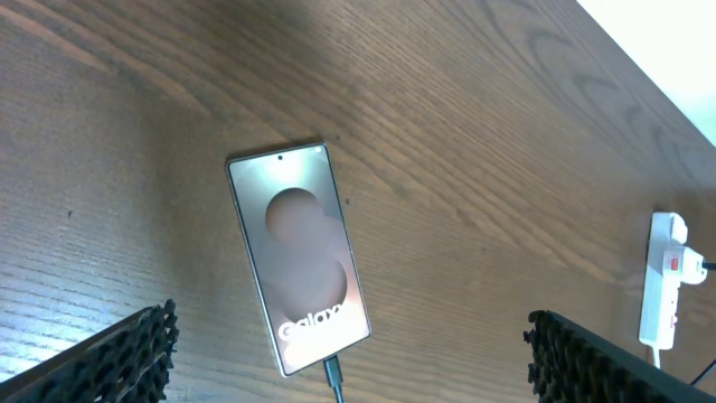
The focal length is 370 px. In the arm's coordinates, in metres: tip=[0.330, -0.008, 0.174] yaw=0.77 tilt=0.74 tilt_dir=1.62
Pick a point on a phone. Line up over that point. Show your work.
Phone: pixel (282, 183)
Spot straight below the gripper: (222, 266)
Error right in the image ≈ 0.037 m
Error up in the image ≈ 0.060 m
Image right, in the arm's axes = (cos(yaw), sin(yaw)) = (cos(0.77), sin(0.77)) = (0.718, 0.696)
Image up, in the arm's axes = (-sin(yaw), cos(yaw)) = (-0.696, 0.718)
Move = error right * image right + error up * image up = 0.037 * (0.718, 0.696) + 0.060 * (-0.696, 0.718) = (-0.015, 0.069) m
Target = tip + move = (0.330, -0.008) + (-0.015, 0.069) = (0.315, 0.061) m
Distance to move = sqrt((-0.015)^2 + 0.069^2) = 0.071 m
Lined up to begin with (within 0.02 m)? 0.071 >= 0.02, so no
